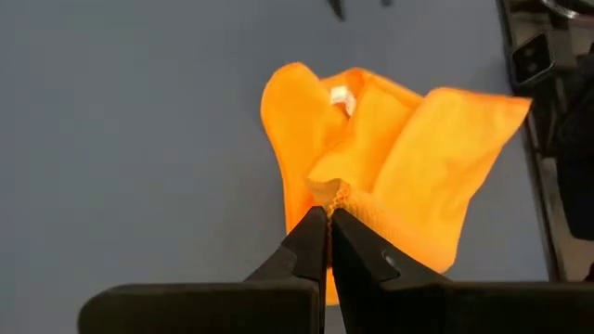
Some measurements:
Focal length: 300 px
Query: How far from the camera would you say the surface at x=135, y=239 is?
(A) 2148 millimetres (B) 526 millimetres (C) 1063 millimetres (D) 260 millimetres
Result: D
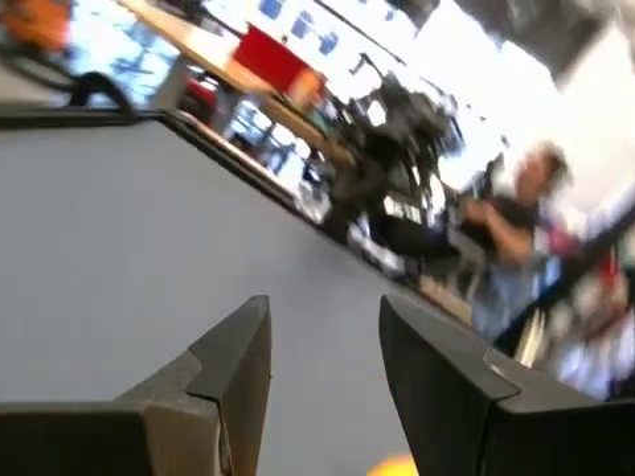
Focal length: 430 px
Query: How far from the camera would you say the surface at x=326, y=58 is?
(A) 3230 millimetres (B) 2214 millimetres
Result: A
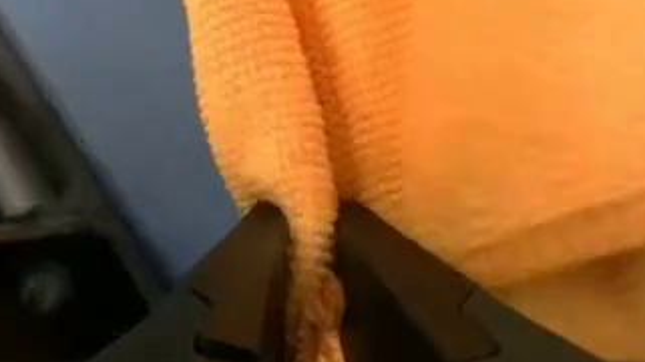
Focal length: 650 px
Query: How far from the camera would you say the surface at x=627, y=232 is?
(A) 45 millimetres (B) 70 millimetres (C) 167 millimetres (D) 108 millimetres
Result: D
